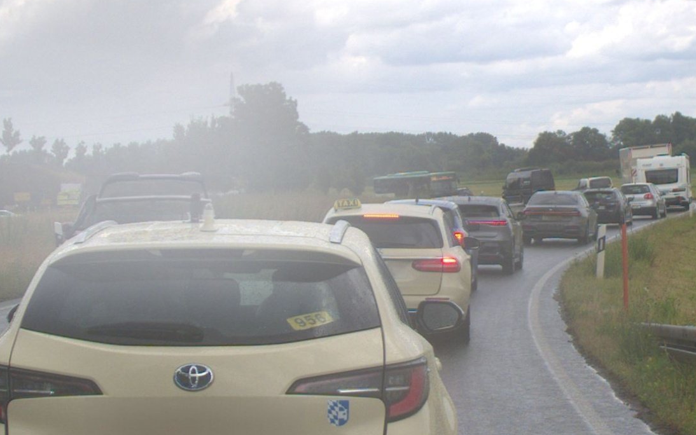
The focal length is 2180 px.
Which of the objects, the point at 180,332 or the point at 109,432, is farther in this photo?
the point at 180,332

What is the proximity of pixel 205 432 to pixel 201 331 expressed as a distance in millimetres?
599

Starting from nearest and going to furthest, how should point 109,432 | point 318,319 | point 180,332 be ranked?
point 109,432
point 318,319
point 180,332

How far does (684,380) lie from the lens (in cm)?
1639

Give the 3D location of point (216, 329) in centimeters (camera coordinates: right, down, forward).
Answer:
(-45, 38, 747)

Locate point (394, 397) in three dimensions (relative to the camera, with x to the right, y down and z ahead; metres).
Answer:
(0.15, 0.57, 6.93)

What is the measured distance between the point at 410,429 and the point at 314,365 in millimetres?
369

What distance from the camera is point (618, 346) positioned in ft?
69.4

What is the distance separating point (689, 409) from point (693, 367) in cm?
340

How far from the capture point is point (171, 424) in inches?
269

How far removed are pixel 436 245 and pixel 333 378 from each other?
15.1 m

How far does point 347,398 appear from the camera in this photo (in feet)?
22.6

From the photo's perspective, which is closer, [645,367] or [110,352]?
[110,352]

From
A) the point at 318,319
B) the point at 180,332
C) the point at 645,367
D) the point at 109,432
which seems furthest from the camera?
the point at 645,367

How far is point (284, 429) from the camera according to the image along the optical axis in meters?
6.87

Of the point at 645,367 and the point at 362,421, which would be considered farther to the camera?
the point at 645,367

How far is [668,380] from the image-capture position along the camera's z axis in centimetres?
1666

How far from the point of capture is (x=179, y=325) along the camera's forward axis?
8.54m

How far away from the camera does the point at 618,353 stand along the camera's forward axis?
20371 mm

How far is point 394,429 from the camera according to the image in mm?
6936

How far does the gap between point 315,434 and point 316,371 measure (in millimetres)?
203

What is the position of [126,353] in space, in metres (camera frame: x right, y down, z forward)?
(-0.71, 0.43, 6.95)

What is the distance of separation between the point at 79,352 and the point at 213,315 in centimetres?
81
